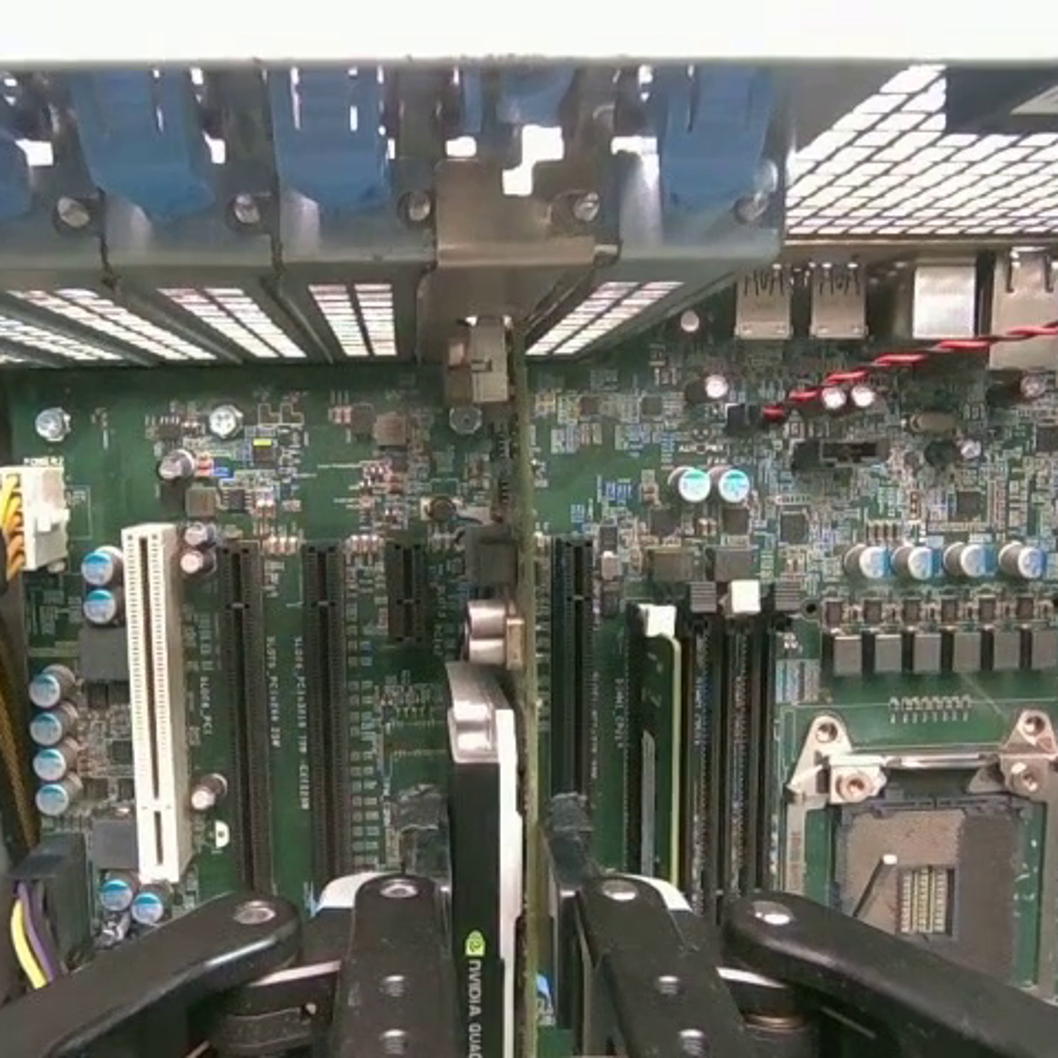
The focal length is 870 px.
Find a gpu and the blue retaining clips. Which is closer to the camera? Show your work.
Gpu: at (486, 816), depth ≈ 14.1 cm
Blue retaining clips: at (338, 133), depth ≈ 9.0 cm
Depths: 9.0 < 14.1
Closer: blue retaining clips
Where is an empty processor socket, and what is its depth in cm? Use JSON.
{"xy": [924, 849], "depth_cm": 22.6}
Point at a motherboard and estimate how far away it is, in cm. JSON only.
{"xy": [843, 474], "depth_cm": 21.9}
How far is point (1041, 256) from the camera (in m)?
0.187
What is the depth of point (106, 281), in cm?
11.2
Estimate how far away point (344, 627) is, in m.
0.216
